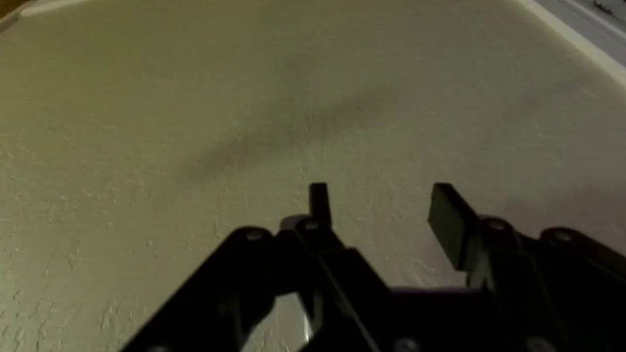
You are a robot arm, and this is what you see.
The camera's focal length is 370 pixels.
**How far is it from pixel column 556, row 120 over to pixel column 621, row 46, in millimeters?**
139 millimeters

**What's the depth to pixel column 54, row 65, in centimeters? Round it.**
77 centimeters

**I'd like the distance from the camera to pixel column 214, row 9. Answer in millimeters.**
812 millimeters

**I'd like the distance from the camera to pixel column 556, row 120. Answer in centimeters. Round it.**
36 centimeters

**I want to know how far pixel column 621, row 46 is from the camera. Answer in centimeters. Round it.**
41 centimeters

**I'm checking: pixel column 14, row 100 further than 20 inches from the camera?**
yep

